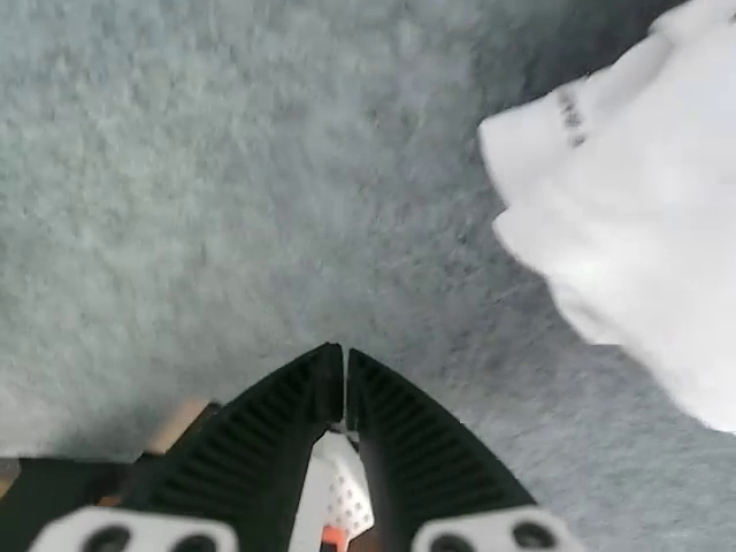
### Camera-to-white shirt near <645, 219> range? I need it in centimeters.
Roughly 12.3 cm from the viewpoint.

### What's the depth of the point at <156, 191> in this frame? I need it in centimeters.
Around 18.9 cm.

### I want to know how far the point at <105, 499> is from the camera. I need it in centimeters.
Close to 27.9 cm.

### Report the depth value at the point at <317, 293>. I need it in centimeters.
The depth is 20.9 cm.

